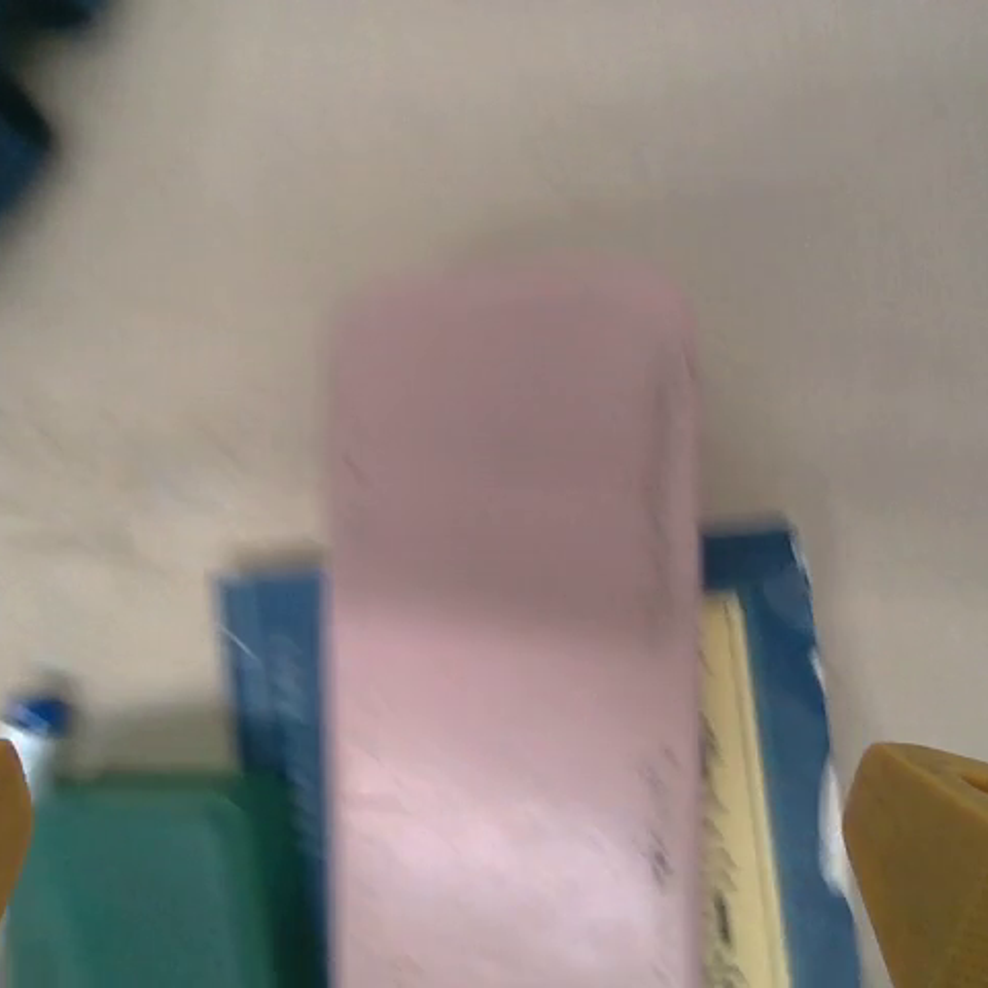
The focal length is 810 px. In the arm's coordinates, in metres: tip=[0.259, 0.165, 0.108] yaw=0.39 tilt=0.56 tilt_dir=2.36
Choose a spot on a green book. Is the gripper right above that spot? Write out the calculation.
Green book: at (149, 886)
Going straight down, the gripper lands at: (524, 692)
Offset right in the picture ≈ -0.085 m
Offset up in the picture ≈ -0.047 m
Picture right, in the arm's axes = (cos(yaw), sin(yaw)) = (cos(0.39), sin(0.39)) = (0.925, 0.380)
Picture up, in the arm's axes = (-sin(yaw), cos(yaw)) = (-0.380, 0.925)
Move = offset right · picture right + offset up · picture up = -0.085 · (0.925, 0.380) + (-0.047) · (-0.380, 0.925) = (-0.061, -0.076) m
Goal = tip + move = (0.259, 0.165) + (-0.061, -0.076) = (0.198, 0.089) m
Length of the move = √((-0.061)² + (-0.076)²) = 0.097 m
Lined up (within 0.02 m)? 0.097 ≥ 0.02, so no
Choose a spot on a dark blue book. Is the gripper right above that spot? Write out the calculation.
Dark blue book: at (774, 762)
Going straight down, the gripper lands at: (524, 692)
Offset right in the picture ≈ 0.048 m
Offset up in the picture ≈ -0.015 m
Picture right, in the arm's axes = (cos(yaw), sin(yaw)) = (cos(0.39), sin(0.39)) = (0.925, 0.380)
Picture up, in the arm's axes = (-sin(yaw), cos(yaw)) = (-0.380, 0.925)
Move = offset right · picture right + offset up · picture up = 0.048 · (0.925, 0.380) + (-0.015) · (-0.380, 0.925) = (0.050, 0.004) m
Goal = tip + move = (0.259, 0.165) + (0.050, 0.004) = (0.309, 0.169) m
Length of the move = √(0.050² + 0.004²) = 0.050 m
Lined up (within 0.02 m)? 0.050 ≥ 0.02, so no
